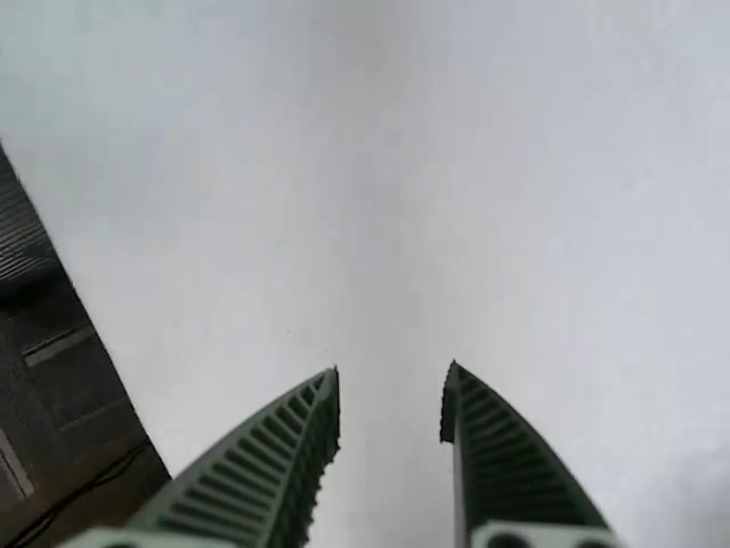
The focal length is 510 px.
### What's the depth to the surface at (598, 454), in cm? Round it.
25cm

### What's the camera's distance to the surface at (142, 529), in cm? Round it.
8cm

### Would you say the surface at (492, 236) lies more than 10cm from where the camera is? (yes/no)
yes

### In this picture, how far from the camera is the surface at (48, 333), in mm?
1067mm

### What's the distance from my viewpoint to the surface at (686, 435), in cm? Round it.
25cm

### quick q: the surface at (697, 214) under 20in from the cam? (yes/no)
yes

